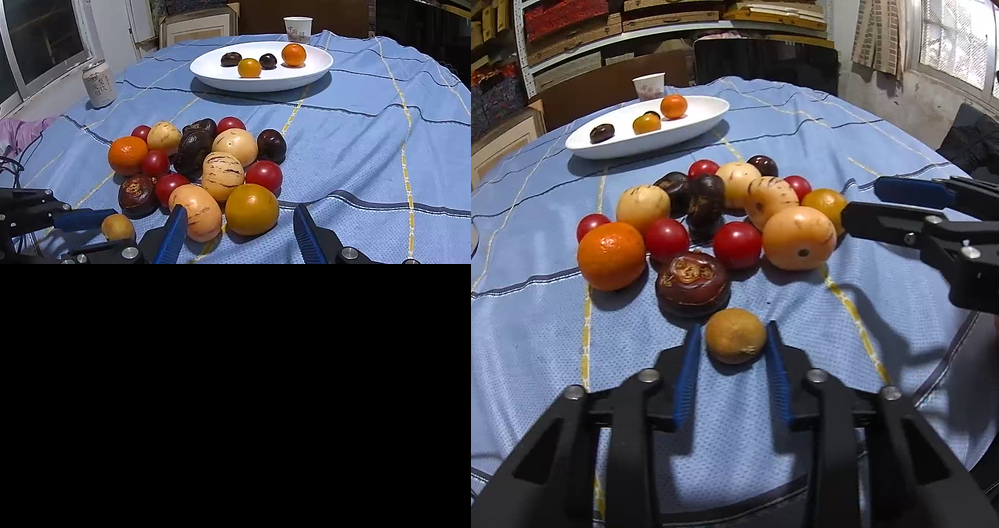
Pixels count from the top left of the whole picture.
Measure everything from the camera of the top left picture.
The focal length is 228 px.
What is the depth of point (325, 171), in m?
0.20
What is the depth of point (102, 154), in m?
0.27
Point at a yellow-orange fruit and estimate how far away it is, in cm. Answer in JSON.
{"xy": [252, 209], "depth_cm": 14.4}
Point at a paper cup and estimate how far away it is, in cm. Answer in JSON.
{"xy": [298, 29], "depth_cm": 48.5}
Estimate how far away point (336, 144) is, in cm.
22.6
